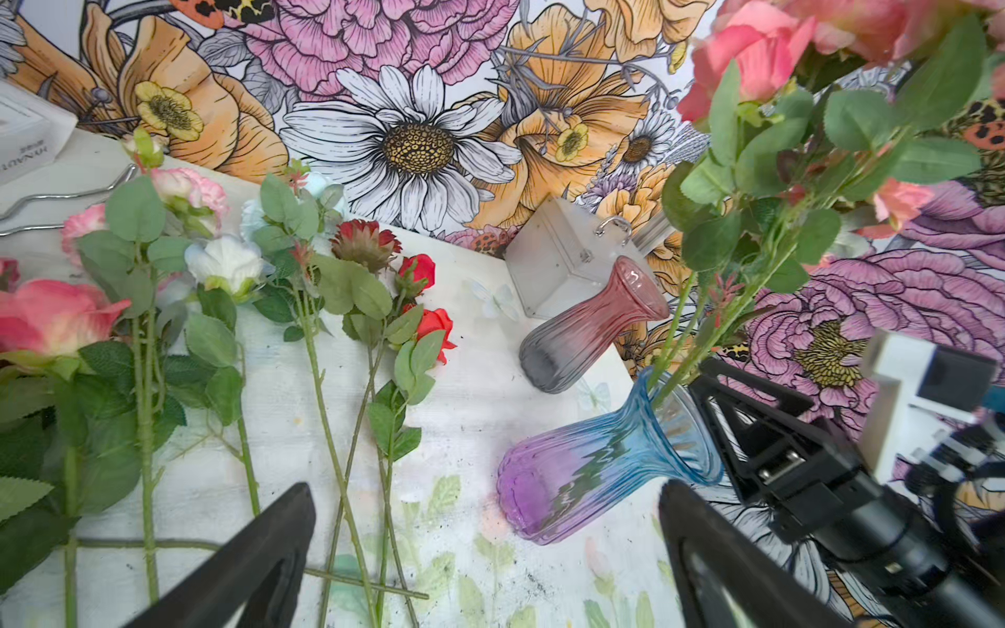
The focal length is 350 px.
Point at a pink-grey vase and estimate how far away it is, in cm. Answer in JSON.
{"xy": [563, 347], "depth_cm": 53.1}
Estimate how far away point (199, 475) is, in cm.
27.3
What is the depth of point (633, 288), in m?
0.448
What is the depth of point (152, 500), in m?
0.252
